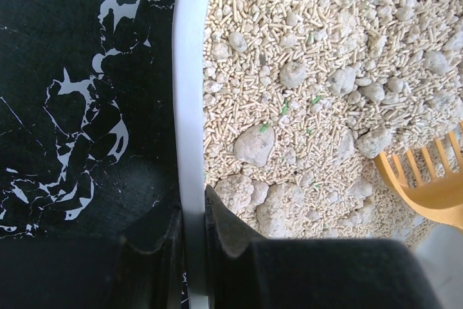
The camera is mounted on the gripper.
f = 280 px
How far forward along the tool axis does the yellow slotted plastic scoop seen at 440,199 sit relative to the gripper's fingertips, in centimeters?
Approximately 2 centimeters.
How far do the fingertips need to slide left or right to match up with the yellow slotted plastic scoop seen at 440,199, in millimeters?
Roughly 177 millimeters to the right for the yellow slotted plastic scoop seen at 440,199.
